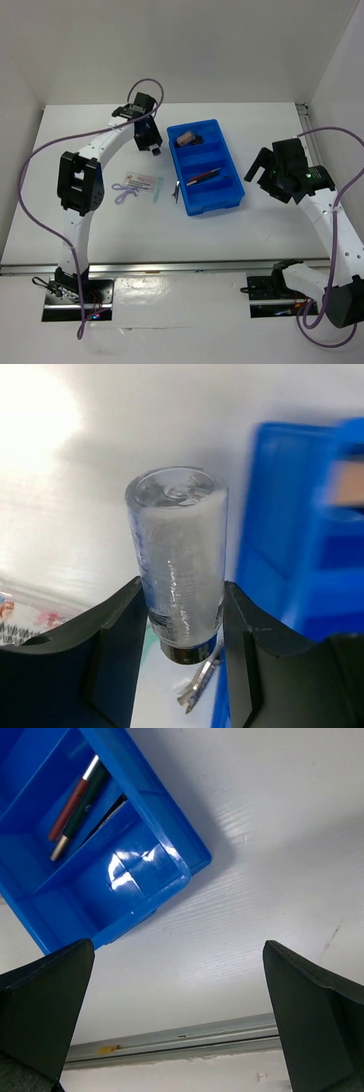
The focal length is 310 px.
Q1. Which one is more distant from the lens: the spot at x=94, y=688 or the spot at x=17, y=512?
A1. The spot at x=17, y=512 sits farther back.

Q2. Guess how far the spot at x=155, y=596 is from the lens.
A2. It's 0.120 m away.

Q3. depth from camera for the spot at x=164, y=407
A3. Its depth is about 0.190 m.

